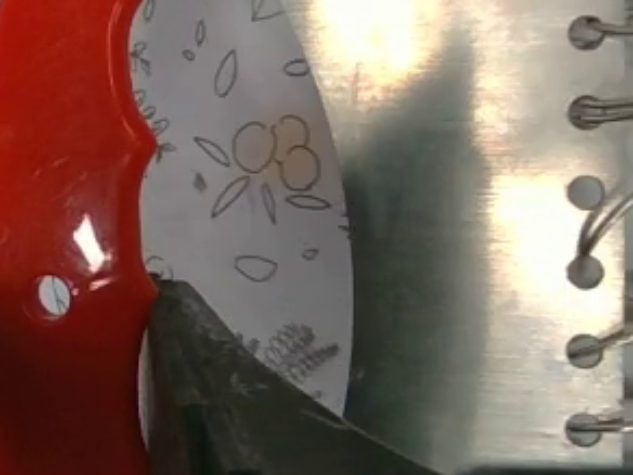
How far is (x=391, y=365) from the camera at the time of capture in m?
0.158

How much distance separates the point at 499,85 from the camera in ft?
0.473

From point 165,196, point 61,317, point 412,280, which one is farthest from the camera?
point 165,196

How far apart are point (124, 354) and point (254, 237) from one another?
5.4cm

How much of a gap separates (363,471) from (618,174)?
0.258ft

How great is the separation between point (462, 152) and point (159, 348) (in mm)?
58

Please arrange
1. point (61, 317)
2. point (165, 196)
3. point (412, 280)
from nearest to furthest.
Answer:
point (61, 317), point (412, 280), point (165, 196)

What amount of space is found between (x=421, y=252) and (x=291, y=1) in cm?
4.5

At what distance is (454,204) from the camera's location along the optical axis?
150 mm

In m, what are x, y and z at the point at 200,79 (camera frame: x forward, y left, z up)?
(0.174, 0.022, 0.030)

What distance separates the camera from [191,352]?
0.111 metres

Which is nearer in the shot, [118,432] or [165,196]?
[118,432]

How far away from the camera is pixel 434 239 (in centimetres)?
15.2

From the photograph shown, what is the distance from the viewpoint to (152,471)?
12.3 centimetres

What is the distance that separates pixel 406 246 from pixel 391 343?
0.053ft

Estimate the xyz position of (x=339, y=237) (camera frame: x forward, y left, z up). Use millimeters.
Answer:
(168, -3, 0)

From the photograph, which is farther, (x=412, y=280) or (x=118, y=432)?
(x=412, y=280)

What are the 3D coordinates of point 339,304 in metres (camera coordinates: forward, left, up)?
(0.171, -0.003, -0.012)

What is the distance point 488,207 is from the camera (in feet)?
0.485

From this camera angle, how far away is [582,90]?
0.463ft

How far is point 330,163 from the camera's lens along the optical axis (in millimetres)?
166
